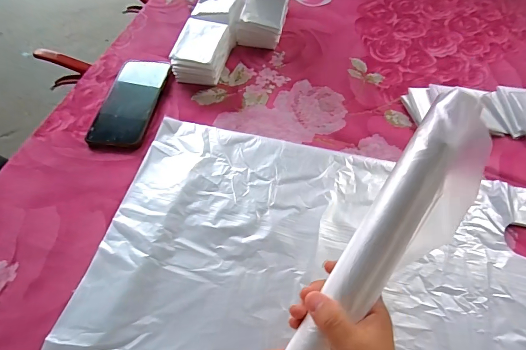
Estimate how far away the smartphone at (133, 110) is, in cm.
47.6
